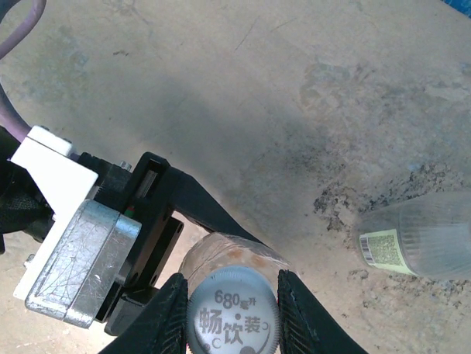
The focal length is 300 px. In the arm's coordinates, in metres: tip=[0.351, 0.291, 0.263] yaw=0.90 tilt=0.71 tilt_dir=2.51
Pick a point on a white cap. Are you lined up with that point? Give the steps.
White cap: at (232, 330)
Where the gripper would land if it went straight down: (234, 288)
Gap right in the image ~ -0.001 m
Gap up in the image ~ -0.011 m
Image right, in the arm's axes = (cos(yaw), sin(yaw)) = (cos(0.90), sin(0.90)) = (0.622, 0.783)
Image up, in the arm's axes = (-sin(yaw), cos(yaw)) = (-0.783, 0.622)
Move = gap right * image right + gap up * image up = -0.001 * (0.622, 0.783) + (-0.011) * (-0.783, 0.622) = (0.008, -0.008) m
Target = tip + move = (0.351, 0.291) + (0.008, -0.008) = (0.359, 0.283) m
Length of the move = sqrt(0.008**2 + (-0.008)**2) = 0.011 m
Lined up (within 0.02 m)? 0.011 < 0.02, so yes
